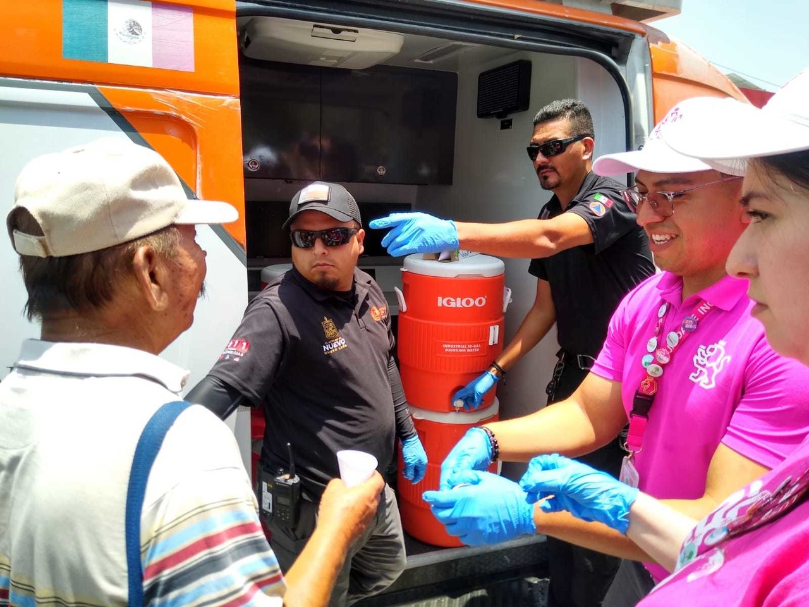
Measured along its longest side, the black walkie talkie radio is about 0.6 feet.
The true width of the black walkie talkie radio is 0.2 feet.
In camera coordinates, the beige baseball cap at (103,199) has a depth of 3.1 feet.
